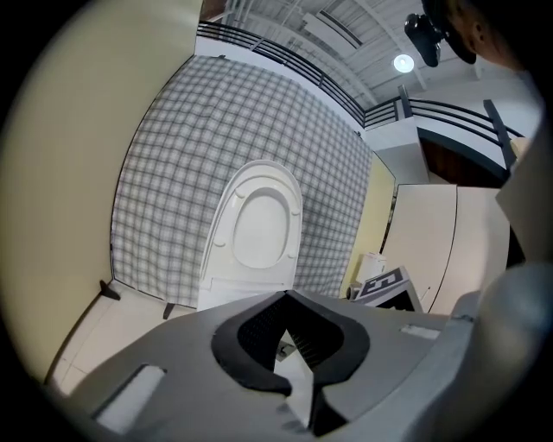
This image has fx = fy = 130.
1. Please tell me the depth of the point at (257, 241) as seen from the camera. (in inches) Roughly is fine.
roughly 21 in
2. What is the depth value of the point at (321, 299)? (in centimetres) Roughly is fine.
roughly 8 cm
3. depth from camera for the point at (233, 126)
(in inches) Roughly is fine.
roughly 25 in
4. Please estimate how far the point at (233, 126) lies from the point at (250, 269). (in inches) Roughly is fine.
roughly 30 in
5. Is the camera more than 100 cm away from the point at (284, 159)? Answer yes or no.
no
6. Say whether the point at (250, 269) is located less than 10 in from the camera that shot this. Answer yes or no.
no
